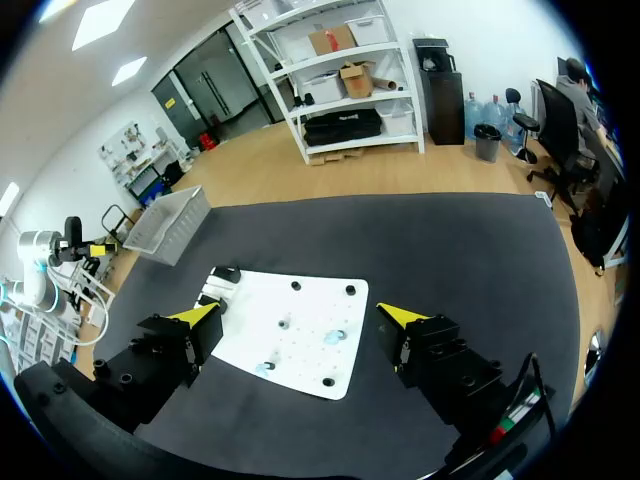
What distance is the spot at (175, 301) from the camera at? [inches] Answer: approximately 15.1 inches
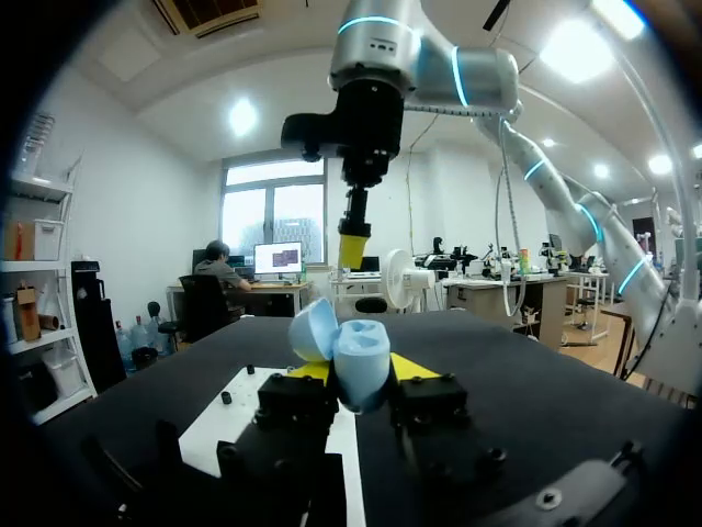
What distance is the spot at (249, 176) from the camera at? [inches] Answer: approximately 112.4 inches
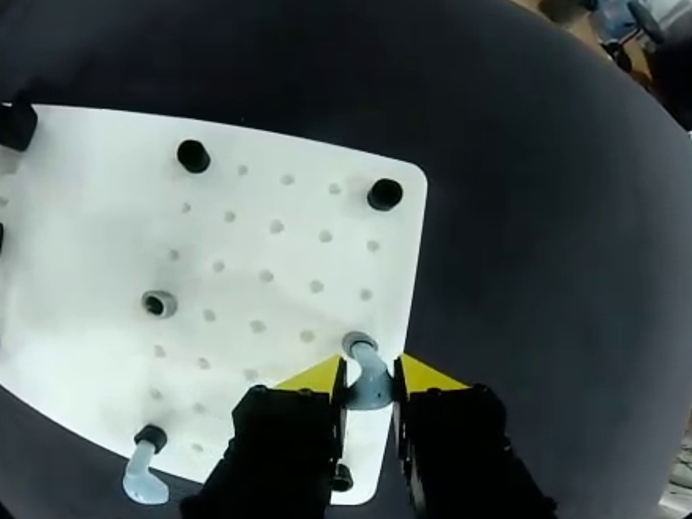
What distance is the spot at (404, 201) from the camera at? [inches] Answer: approximately 5.5 inches
